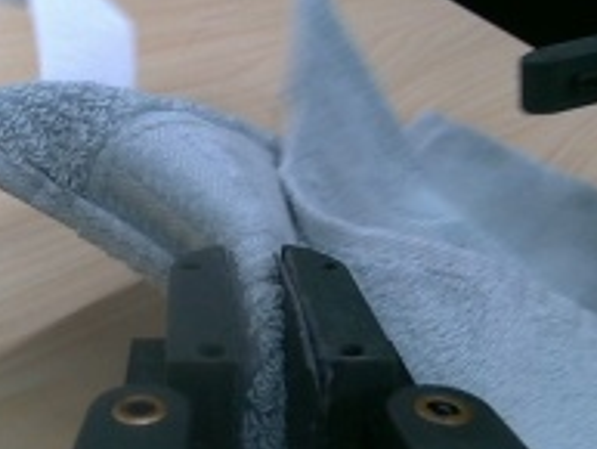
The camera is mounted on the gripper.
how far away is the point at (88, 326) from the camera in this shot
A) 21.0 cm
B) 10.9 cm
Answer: A
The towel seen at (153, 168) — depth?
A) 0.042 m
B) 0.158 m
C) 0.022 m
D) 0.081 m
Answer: B
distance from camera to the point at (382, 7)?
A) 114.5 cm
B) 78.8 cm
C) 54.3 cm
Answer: C
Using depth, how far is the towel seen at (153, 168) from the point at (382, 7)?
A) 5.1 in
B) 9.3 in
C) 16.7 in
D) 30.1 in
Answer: C
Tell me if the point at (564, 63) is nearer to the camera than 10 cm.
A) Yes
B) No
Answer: B
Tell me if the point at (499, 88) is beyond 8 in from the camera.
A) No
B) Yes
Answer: B
